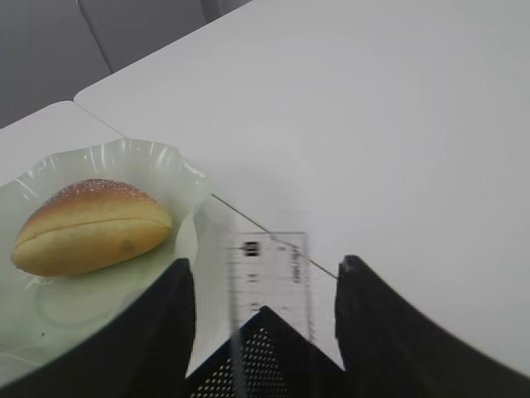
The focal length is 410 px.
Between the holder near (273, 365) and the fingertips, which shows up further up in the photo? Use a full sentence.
The fingertips are further up in the photo.
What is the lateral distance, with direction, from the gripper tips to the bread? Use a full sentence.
I need to move sideways to line up with the bread, and the move is 4.8 inches to the left.
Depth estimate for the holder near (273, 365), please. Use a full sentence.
Relative to the camera, the holder sits at a depth of 6.5 inches.
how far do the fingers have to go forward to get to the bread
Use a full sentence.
The along-axis distance from the fingertips to the bread works out to 6.4 inches.
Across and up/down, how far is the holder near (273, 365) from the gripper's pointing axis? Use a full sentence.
The sideways and vertical offset from the gripper's axis to the holder near (273, 365) is 0.2 inches to the right and 2.4 inches down.
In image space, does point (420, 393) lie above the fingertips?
No.
